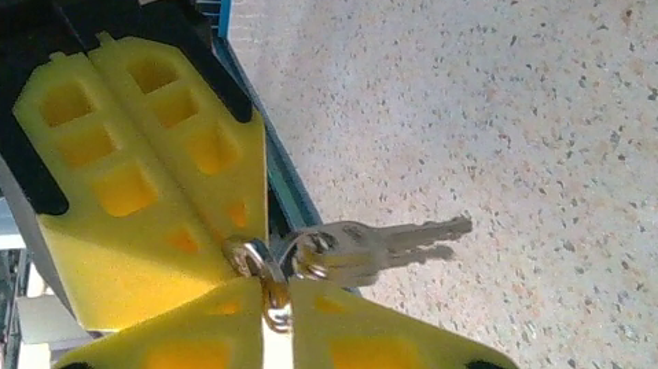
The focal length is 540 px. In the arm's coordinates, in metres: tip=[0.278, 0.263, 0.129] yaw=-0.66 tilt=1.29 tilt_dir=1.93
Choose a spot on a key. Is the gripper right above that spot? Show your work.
Key: at (348, 254)
Going straight down, the gripper lands at: (367, 295)
Offset right in the picture: about -0.004 m
Offset up in the picture: about 0.006 m
Picture right, in the arm's axes = (cos(yaw), sin(yaw)) = (cos(-0.66), sin(-0.66)) = (0.790, -0.613)
Picture up, in the arm's axes = (-sin(yaw), cos(yaw)) = (0.613, 0.790)
Move = offset right * picture right + offset up * picture up = -0.004 * (0.790, -0.613) + 0.006 * (0.613, 0.790) = (0.001, 0.007) m
Goal = tip + move = (0.278, 0.263) + (0.001, 0.007) = (0.279, 0.270) m
Distance to move = sqrt(0.001^2 + 0.007^2) = 0.007 m
Lined up (within 0.02 m)? 0.007 < 0.02, so yes
